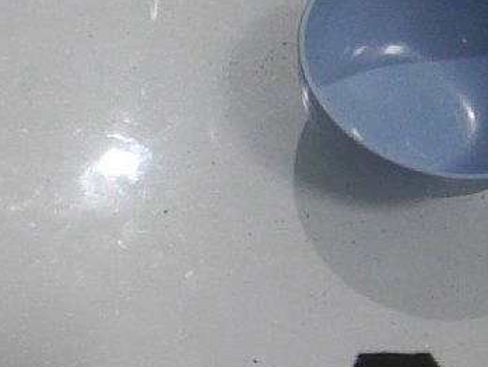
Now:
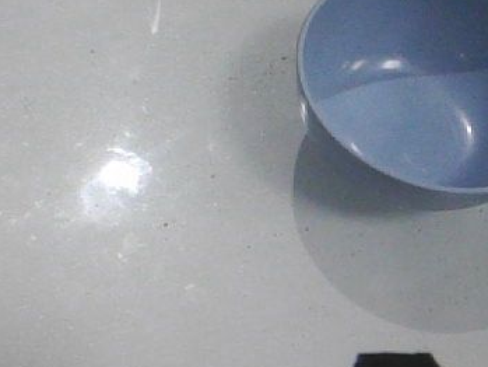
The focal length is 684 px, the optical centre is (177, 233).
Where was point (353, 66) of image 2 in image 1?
[355, 51]
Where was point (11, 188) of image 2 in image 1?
[10, 175]
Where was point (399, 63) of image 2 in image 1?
[401, 49]
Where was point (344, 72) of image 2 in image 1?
[346, 57]
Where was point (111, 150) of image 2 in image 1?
[110, 136]
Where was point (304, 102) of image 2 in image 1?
[305, 88]
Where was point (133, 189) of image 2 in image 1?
[133, 176]
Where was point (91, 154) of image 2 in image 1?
[90, 141]
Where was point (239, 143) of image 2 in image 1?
[240, 129]
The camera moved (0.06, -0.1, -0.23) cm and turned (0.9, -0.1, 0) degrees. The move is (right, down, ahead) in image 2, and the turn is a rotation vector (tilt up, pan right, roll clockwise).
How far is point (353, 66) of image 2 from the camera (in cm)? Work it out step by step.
In image 1: (355, 51)
Lens distortion: small
With the camera's turn undone = (355, 51) rotated by (-0.9, 0.1, 0) degrees = (356, 62)
Disparity in y = 62 - 66 = -4 px, too small to triangulate
Estimated depth ≈ 38.3 cm
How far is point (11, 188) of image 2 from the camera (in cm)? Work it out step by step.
In image 1: (10, 175)
Lens distortion: small
With the camera's turn undone = (10, 175) rotated by (-0.9, 0.1, 0) degrees = (11, 186)
Disparity in y = 186 - 188 = -2 px, too small to triangulate
Estimated depth ≈ 35.2 cm
